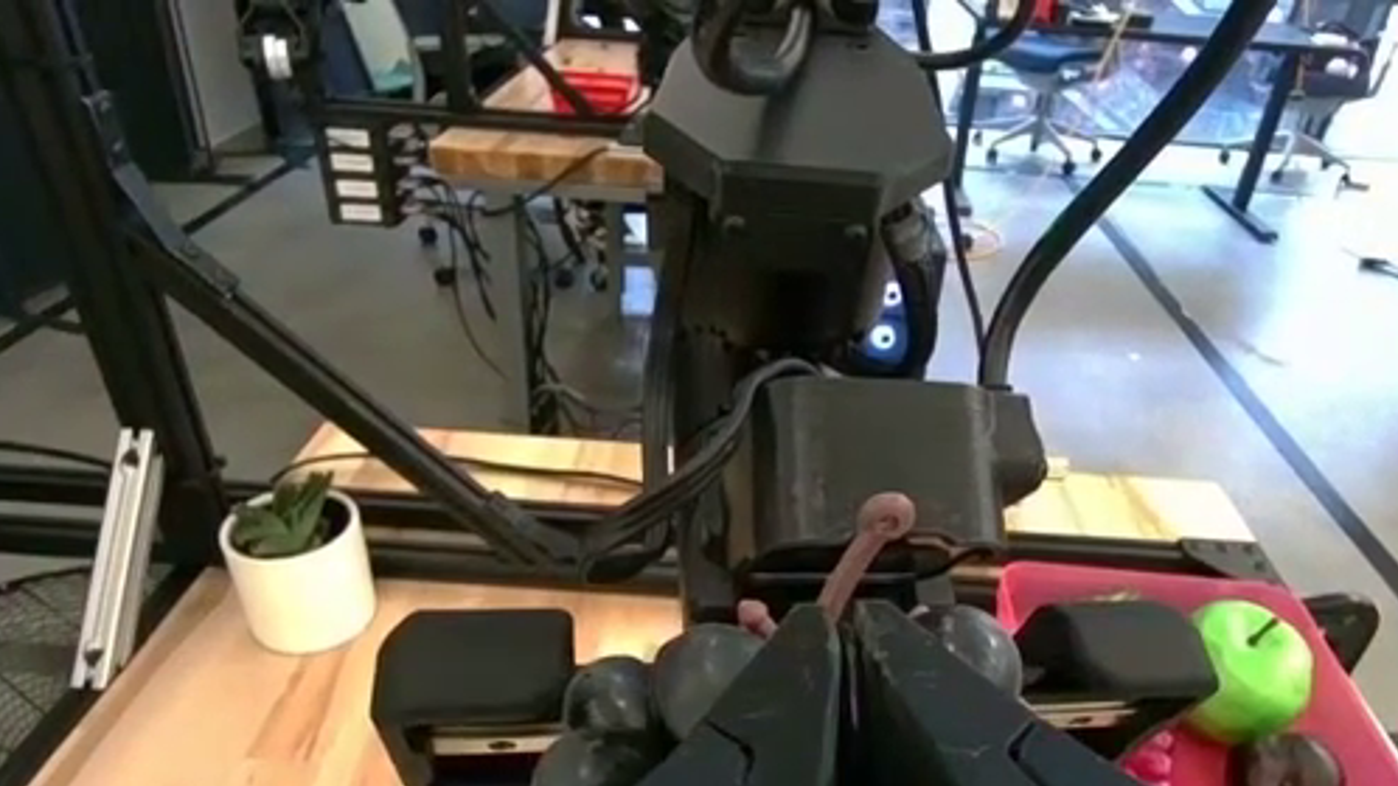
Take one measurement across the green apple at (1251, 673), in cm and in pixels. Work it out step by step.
True span ≈ 8.1 cm
Edges: (1248, 740), (1255, 603)
Span in the image = √((1255 - 1248)² + (740 - 603)²) = 137 px
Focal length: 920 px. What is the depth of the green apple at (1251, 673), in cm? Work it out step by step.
Depth = focal length · true span / span in the image = 920 · 8.1 / 137 = 54.4 cm
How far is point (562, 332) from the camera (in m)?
2.768
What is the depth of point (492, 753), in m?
0.193
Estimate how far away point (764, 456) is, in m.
0.170
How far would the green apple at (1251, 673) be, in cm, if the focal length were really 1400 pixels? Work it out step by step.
Depth = focal length · true span / span in the image = 1400 · 8.1 / 137 = 82.8 cm
